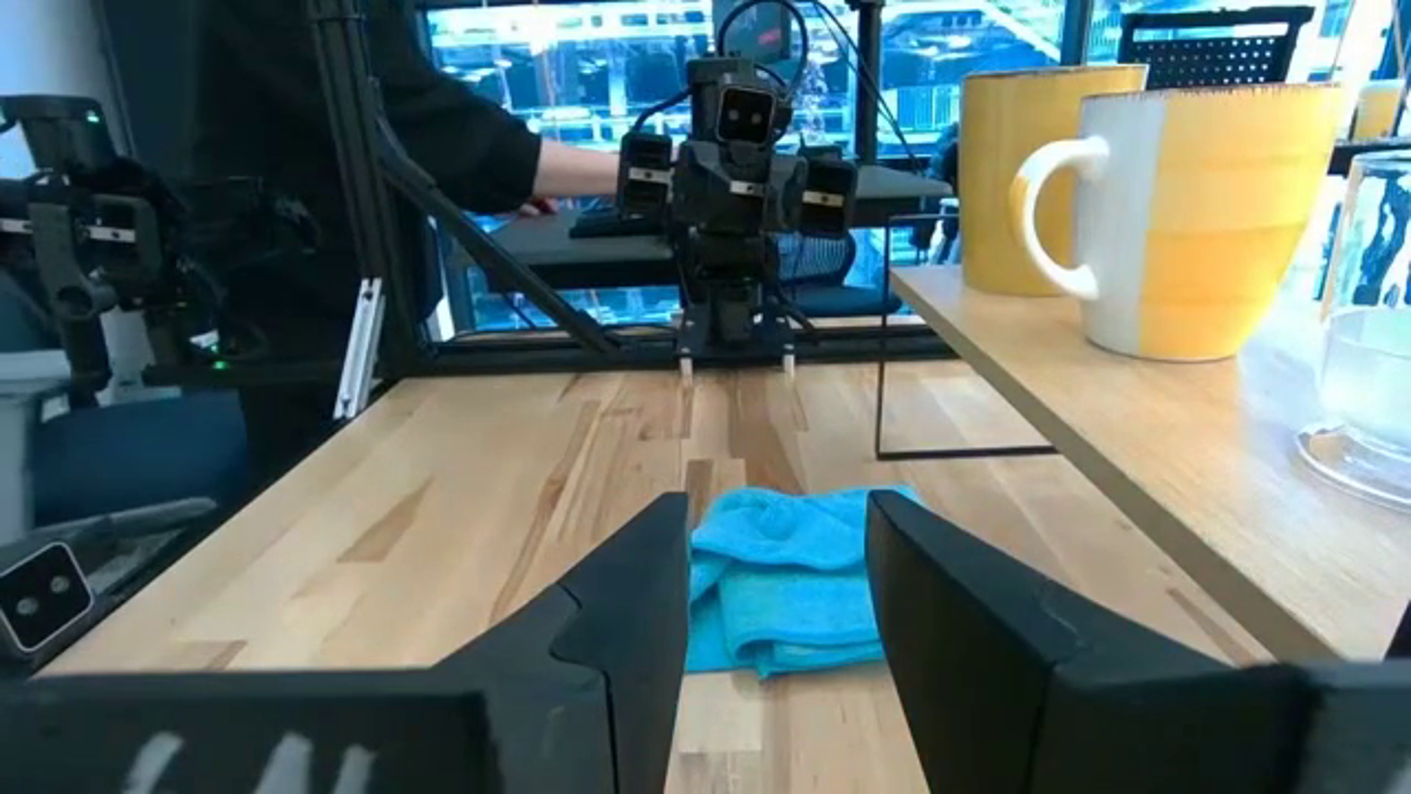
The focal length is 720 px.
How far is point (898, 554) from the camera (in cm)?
9.1
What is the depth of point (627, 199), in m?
0.572
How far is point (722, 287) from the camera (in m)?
0.742
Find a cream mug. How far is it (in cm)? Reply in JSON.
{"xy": [1198, 162], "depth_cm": 25.7}
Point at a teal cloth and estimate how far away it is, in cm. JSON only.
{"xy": [781, 596], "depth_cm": 36.9}
